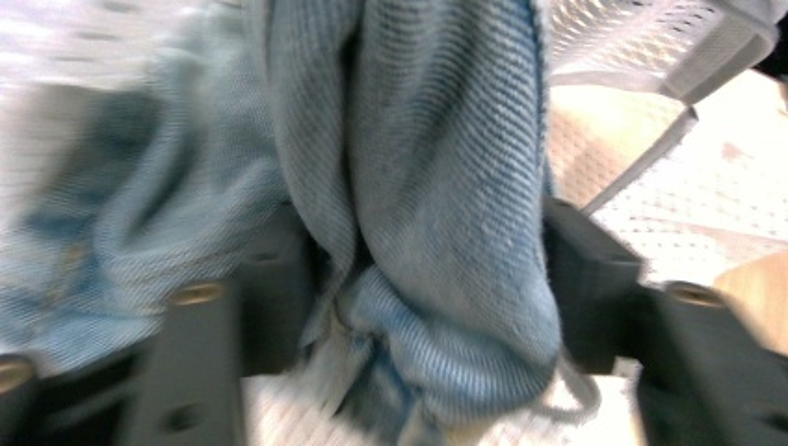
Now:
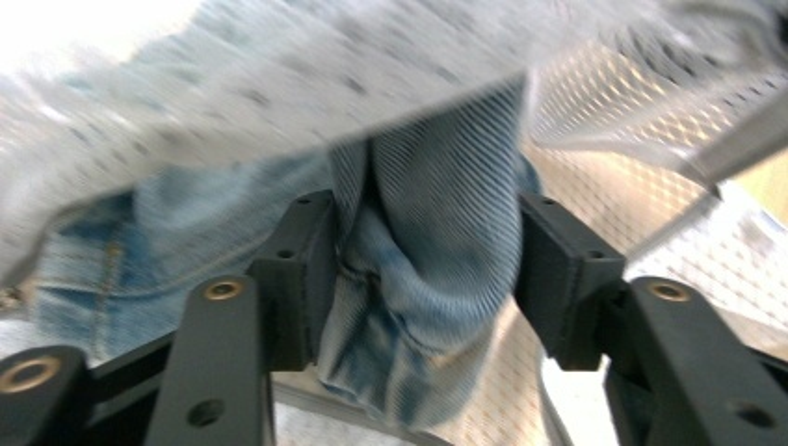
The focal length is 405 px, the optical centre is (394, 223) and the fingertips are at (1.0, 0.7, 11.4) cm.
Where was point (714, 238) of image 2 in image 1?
[689, 165]
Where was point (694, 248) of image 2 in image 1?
[667, 177]
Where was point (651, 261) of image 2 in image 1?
[624, 198]
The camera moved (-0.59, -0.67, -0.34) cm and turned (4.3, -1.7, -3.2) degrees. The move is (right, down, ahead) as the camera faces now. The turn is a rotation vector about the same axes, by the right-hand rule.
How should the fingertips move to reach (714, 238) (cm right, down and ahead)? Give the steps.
Same point in image 1: (689, 165)
Lens distortion: small, but the shift is too small to rely on once the turn is undone
Depth by eye: about 22.2 cm
Right of the camera: about 17.8 cm
Down from the camera: about 0.9 cm
From the fingertips = (right, down, depth) - fingertips = (17.8, 0.9, 22.2) - (1.0, 0.7, 11.4) = (16.8, 0.2, 10.8) cm
Is that point where the fingertips would close? no
